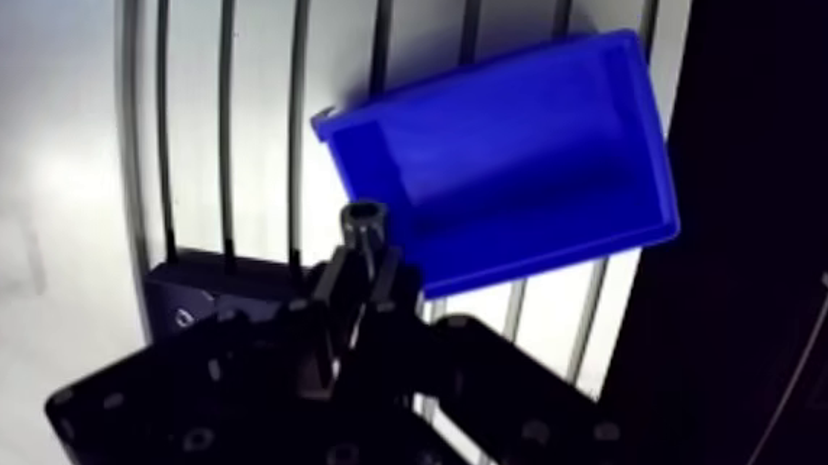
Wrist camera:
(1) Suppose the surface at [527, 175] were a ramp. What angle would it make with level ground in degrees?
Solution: 4
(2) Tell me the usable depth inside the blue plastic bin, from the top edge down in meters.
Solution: 0.074
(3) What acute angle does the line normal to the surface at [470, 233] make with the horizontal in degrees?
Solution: 2
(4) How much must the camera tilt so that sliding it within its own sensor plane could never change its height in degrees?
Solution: 25
